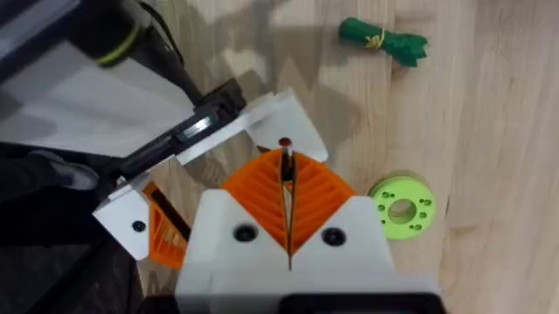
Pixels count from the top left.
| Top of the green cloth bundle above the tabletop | 0.9in. |
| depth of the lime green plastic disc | 17.3in. |
